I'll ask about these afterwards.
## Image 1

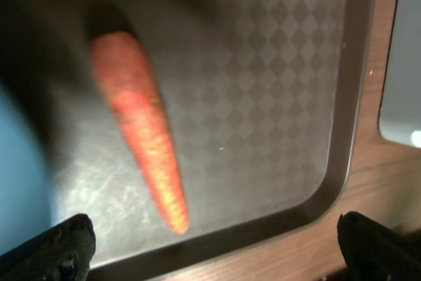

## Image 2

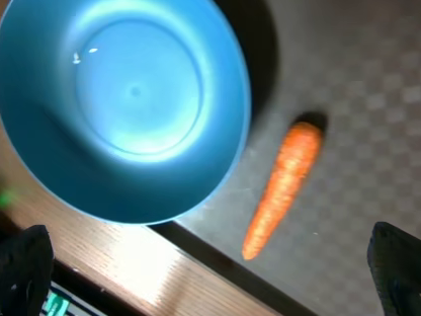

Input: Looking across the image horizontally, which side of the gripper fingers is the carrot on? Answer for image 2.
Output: right
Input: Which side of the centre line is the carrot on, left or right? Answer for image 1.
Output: left
